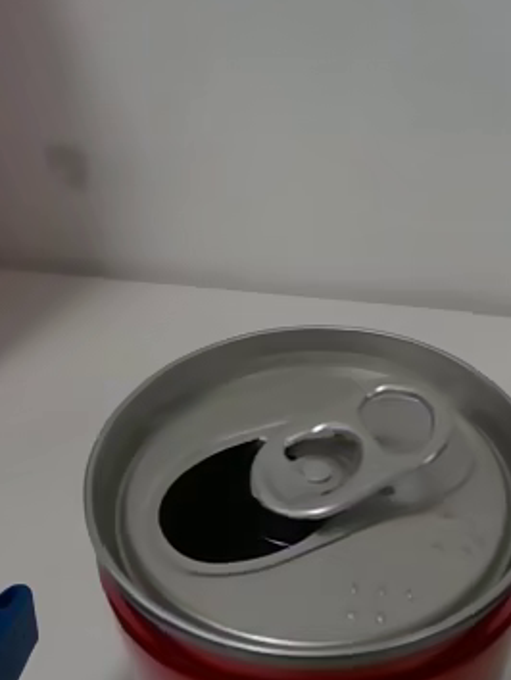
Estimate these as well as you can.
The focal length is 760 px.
Looking at this photo, is the can at pixel <321, 629> farther from the camera than point <456, 210>? (yes/no) -> No
What's the distance to point <221, 573> from the camera position? A rough figure will do. -> Roughly 0.08 m
Is it point <294, 558> or point <41, 358> that's farther from the camera? -> Point <41, 358>
Let me know the depth of point <450, 467>. A rough figure will do. -> Roughly 0.09 m
How far off is point <394, 592> from whoever took this picture? A rough figure will do. -> Roughly 0.07 m
Looking at this photo, what's the depth of point <54, 488>? A rough figure will do. -> Roughly 0.22 m
